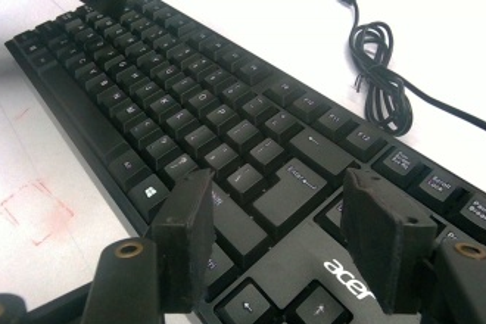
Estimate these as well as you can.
- Which sits closer to the frame's left border: the space bar or the Acer logo?
- The space bar
- If the picture were mirrored vertically, on which side of the space bar would the Acer logo show up, left or right?
- Right
- Measuring distance in pixels from the image's bottom edge, which of the Enter key at pixel (295,196) or the space bar is closer?
- The Enter key
- If the camera focused exactly on the Acer logo, would the space bar be blurred because it lies behind the focus or in front of the focus?
- Behind the focus
